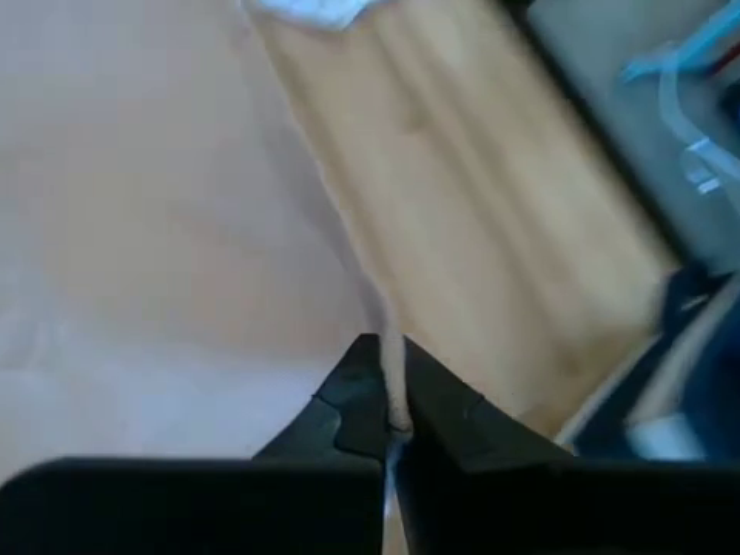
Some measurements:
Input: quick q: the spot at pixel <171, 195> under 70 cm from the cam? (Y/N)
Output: Y.
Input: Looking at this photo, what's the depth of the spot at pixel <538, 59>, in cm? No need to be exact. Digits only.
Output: 58
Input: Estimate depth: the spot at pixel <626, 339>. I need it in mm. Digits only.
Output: 433
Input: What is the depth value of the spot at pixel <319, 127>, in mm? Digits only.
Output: 398
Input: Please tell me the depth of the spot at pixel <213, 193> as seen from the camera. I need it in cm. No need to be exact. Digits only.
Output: 33
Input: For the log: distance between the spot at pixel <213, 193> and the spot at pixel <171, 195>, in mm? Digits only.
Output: 27
